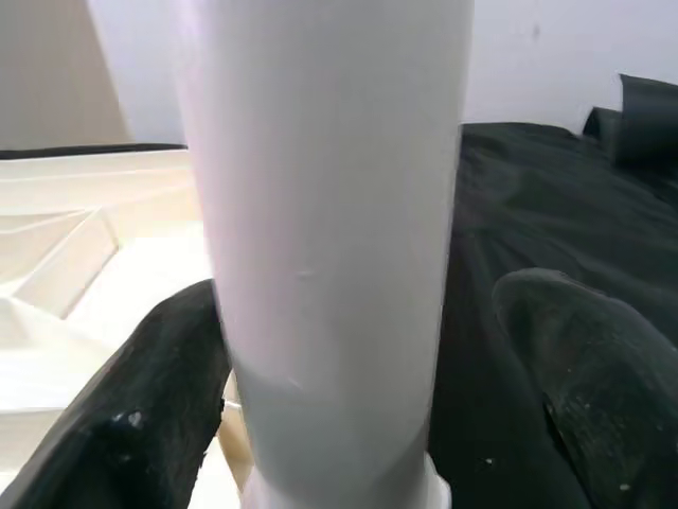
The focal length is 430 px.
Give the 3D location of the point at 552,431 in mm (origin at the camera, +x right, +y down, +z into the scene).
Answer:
(42, 35, 82)

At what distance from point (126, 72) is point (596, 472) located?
0.536 m

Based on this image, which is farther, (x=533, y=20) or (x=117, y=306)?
(x=533, y=20)

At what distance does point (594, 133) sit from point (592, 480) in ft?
1.473

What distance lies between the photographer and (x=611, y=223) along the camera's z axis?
0.944ft

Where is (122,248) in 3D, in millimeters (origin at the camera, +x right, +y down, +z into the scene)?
(-135, 0, 268)

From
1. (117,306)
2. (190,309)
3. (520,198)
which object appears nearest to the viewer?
(190,309)

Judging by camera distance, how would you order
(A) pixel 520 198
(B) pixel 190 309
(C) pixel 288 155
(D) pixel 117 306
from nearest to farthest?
(C) pixel 288 155, (B) pixel 190 309, (D) pixel 117 306, (A) pixel 520 198

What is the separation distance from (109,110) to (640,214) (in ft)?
1.723

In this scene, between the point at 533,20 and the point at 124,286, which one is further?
the point at 533,20

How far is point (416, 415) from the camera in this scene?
0.070 m

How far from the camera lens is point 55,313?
22.1cm

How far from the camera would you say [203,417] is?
0.067 metres

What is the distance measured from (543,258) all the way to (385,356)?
8.75 inches

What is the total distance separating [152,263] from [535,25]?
0.389 m

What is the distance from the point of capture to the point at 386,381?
0.063m

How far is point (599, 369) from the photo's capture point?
0.212 ft

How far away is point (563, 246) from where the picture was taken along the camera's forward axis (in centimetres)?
26.3

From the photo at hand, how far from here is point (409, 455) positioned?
0.247 feet

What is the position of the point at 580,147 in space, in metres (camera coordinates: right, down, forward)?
(0.231, -0.097, 0.407)

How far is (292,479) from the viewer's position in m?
0.076

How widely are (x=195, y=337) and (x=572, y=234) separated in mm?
270

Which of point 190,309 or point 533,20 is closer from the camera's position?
point 190,309
